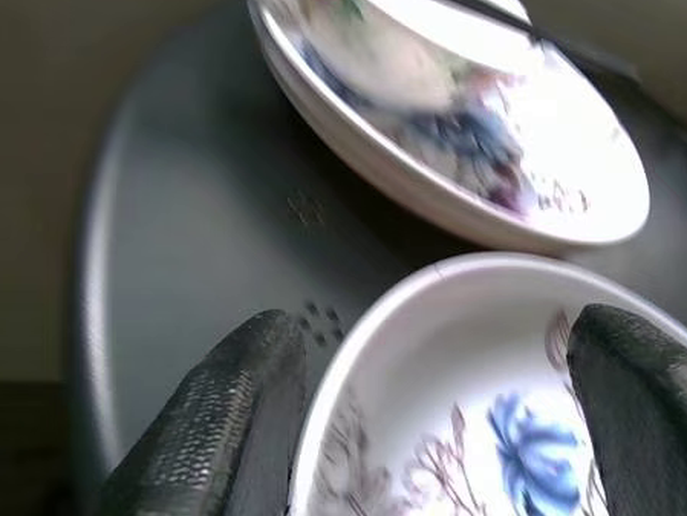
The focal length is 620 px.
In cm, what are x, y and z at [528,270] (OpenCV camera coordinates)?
(5.7, 0.4, 18.7)

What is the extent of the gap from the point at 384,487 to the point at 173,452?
95 millimetres

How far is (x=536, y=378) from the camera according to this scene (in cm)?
18.9

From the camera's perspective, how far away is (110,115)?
0.217m

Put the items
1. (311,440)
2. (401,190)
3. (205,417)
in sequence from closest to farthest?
(205,417), (311,440), (401,190)

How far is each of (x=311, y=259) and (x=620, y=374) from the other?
133mm

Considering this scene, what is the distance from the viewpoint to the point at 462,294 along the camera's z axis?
18.0 cm

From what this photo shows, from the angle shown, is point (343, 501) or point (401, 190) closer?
point (343, 501)

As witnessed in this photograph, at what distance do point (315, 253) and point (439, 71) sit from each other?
0.093 meters

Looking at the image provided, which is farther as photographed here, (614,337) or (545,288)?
(545,288)

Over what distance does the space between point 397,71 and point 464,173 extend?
5.4cm

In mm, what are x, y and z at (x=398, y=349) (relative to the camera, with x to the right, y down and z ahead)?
(15, 25, 167)

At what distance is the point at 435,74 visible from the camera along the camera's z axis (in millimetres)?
245

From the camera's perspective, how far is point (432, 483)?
0.156 m

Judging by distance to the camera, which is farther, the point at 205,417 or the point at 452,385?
the point at 452,385

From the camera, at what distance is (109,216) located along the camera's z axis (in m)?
0.182

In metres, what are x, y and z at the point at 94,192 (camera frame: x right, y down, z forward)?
(-0.073, -0.019, 0.187)

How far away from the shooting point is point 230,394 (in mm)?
71

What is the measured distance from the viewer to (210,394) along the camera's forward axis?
0.234 feet

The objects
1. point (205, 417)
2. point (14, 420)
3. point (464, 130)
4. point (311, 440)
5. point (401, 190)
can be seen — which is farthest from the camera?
point (14, 420)

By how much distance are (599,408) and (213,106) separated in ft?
0.614

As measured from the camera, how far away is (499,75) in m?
0.244

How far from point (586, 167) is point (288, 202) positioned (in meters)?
0.177
